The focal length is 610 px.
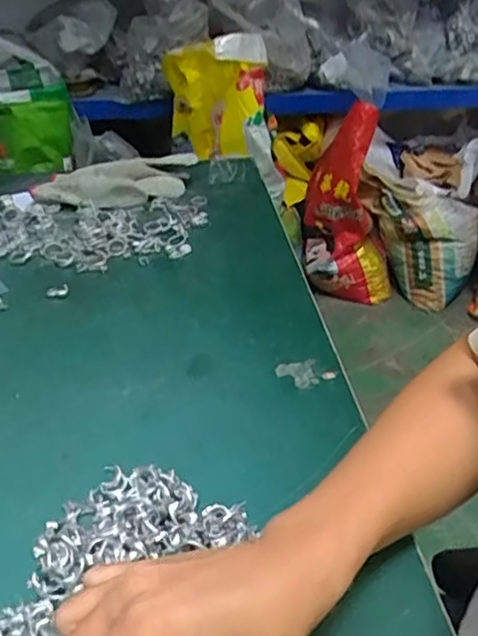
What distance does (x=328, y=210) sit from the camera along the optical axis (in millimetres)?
1782

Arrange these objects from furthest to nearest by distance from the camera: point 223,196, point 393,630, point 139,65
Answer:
1. point 139,65
2. point 223,196
3. point 393,630

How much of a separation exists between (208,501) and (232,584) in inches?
4.73

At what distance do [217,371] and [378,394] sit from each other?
3.919 feet

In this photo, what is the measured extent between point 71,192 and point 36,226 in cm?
6.4

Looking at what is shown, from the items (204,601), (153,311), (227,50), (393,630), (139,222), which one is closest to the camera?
(204,601)

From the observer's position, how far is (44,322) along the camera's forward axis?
554mm

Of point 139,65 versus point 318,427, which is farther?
point 139,65

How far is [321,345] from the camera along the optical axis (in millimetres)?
509

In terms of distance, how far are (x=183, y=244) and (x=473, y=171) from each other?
1.649 m

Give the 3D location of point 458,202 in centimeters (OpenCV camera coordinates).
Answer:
(66.9, -35.2, 187.2)

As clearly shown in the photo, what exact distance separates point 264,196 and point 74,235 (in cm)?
24.5

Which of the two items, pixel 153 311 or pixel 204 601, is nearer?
pixel 204 601

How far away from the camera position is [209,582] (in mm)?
257

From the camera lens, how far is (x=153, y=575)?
0.856 feet

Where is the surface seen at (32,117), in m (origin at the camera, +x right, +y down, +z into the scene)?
(-0.514, -0.500, 1.515)

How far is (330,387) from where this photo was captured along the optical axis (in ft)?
1.550

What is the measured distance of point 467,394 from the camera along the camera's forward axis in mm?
366

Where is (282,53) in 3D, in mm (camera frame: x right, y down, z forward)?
(125, -764, 1763)

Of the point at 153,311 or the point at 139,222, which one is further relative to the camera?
the point at 139,222

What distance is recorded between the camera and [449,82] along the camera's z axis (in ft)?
6.159

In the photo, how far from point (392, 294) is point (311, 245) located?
317mm

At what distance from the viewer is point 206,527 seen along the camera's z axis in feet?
1.171
